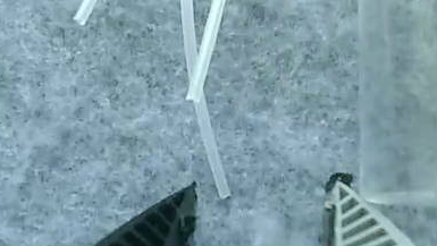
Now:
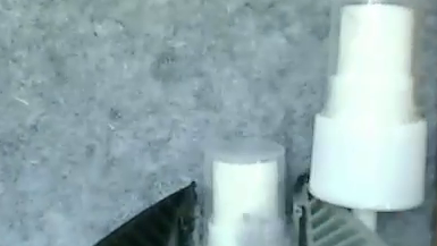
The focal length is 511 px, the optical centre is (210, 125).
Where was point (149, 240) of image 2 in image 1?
on the gripper
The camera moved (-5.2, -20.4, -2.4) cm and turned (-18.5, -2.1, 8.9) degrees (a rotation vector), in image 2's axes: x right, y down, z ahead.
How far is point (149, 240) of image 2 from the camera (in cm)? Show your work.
Match in image 1: it moves with the camera, so can't triangulate
Estimated depth ~ 11.1 cm
